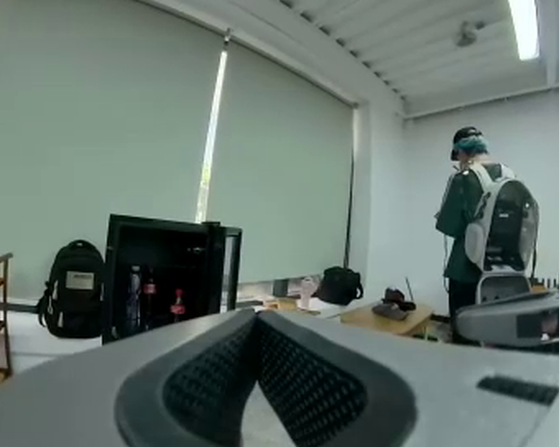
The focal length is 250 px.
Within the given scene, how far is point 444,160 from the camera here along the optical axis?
299.1 centimetres

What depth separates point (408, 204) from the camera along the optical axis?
10.917ft

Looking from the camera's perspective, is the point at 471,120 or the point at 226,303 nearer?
the point at 226,303

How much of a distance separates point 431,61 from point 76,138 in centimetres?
339.8

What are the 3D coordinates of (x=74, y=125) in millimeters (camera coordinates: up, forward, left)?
(536, 1074, 1170)

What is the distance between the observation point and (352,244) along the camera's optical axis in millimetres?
2802

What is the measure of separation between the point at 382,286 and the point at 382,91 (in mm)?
2457

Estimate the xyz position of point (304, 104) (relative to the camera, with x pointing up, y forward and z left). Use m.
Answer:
(1.184, 2.297, -0.271)

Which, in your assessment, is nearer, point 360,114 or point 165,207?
point 165,207

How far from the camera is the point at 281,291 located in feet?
7.211

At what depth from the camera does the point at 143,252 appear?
86.6cm

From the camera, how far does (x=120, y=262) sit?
0.769m

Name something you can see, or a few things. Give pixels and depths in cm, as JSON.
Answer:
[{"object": "bottles", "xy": [178, 304], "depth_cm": 97.3}, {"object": "person", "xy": [457, 206], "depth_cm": 116.5}]

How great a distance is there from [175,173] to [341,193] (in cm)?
181.4

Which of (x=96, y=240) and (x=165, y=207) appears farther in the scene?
(x=165, y=207)

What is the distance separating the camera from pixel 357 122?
284.9 cm

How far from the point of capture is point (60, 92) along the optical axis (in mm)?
986

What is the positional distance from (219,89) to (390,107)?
248.4cm
